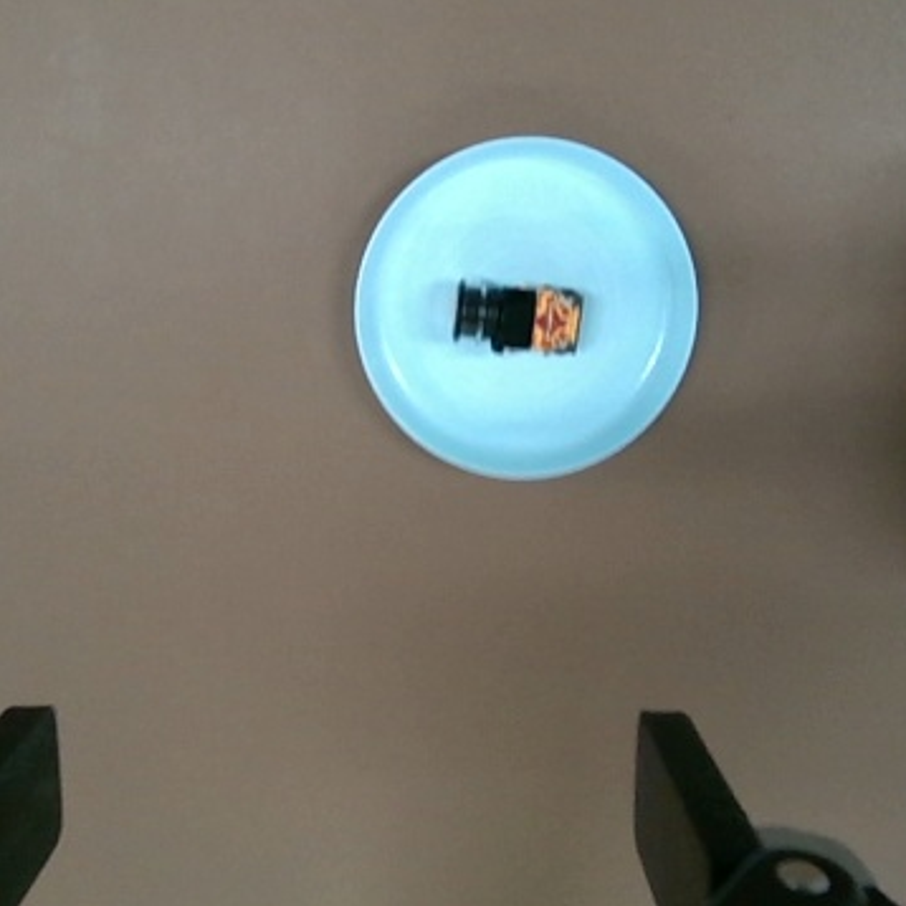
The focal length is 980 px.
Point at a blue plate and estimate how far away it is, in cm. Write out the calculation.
Position in the image: (512, 211)
Opposite edges: (404, 429), (647, 186)
Apparent size = sqrt((647 - 404)^2 + (429 - 186)^2) = 344 px
Physical size ≈ 18.6 cm
Distance = focal length * physical size / apparent size = 980 * 18.6 / 344 = 53.0 cm
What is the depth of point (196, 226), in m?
0.546
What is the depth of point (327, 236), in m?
0.546
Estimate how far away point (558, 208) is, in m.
0.530
